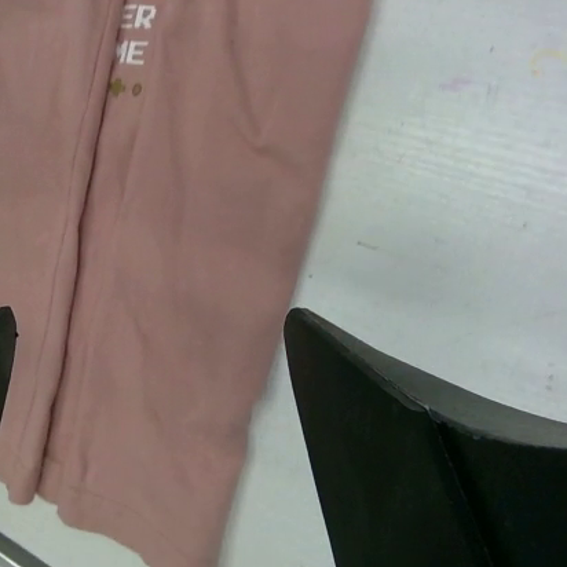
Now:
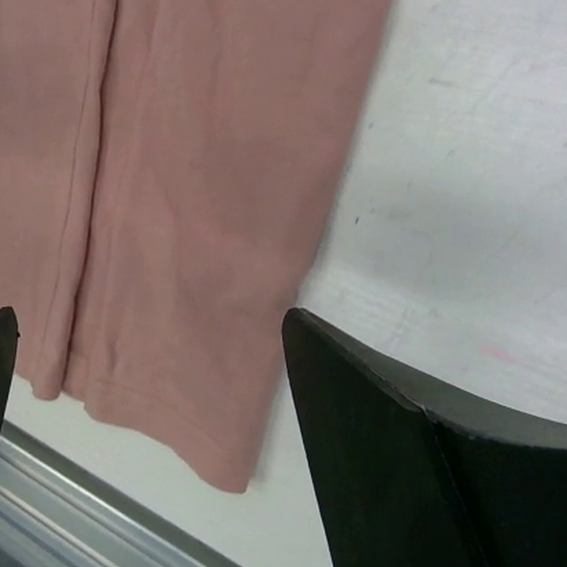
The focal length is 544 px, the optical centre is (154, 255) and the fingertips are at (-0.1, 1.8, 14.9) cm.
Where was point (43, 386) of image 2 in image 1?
[18, 490]
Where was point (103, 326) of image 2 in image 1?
[77, 437]
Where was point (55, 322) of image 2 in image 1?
[32, 431]
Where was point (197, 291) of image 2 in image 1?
[162, 410]
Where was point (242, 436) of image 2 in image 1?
[202, 544]
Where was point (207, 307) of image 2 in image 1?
[171, 425]
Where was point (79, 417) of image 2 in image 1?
[51, 521]
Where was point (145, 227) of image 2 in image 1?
[117, 349]
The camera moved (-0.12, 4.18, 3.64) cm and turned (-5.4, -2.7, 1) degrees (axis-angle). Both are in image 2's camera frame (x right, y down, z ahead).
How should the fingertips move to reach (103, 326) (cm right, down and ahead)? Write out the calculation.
Same point in image 1: (77, 437)
Lens distortion: small
With the camera's turn undone = (77, 437) rotated by (5.4, 2.7, -1) degrees = (107, 382)
Disparity in y = 382 - 326 = 56 px
Pixels from centre = 382 - 255 = 127 px
Depth = (focal length · move down - pixels from centre · move ahead) / disparity = (544 · 4.18 - 127 · 3.64) / 56 = (2273.92 - 462.28) / 56 = 1811.64 / 56 = 32.4 cm
Right of the camera = (x - centre x) · depth / focal length = (103 - 154) · 32.4 / 544 = -3.0 cm
Down from the camera = (y - centre y) · depth / focal length = (326 - 255) · 32.4 / 544 = 4.2 cm
From the fingertips = (right, down, depth) - fingertips = (-3.0, 4.2, 32.4) - (-0.1, 1.8, 14.9) = (-2.9, 2.4, 17.5) cm
Would closing now pinch that exact spot? no
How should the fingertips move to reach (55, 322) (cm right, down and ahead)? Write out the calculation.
Same point in image 1: (32, 431)
Lens distortion: small
With the camera's turn undone = (32, 431) rotated by (5.4, 2.7, -1) degrees = (64, 376)
Disparity in y = 376 - 322 = 54 px
Pixels from centre = 376 - 255 = 121 px
Depth = (focal length · move down - pixels from centre · move ahead) / disparity = (544 · 4.18 - 121 · 3.64) / 54 = (2273.92 - 440.44) / 54 = 1833.48 / 54 = 34.0 cm
Right of the camera = (x - centre x) · depth / focal length = (55 - 154) · 34.0 / 544 = -6.2 cm
Down from the camera = (y - centre y) · depth / focal length = (322 - 255) · 34.0 / 544 = 4.2 cm
From the fingertips = (right, down, depth) - fingertips = (-6.2, 4.2, 34.0) - (-0.1, 1.8, 14.9) = (-6.1, 2.4, 19.1) cm
Would closing now pinch that exact spot? no
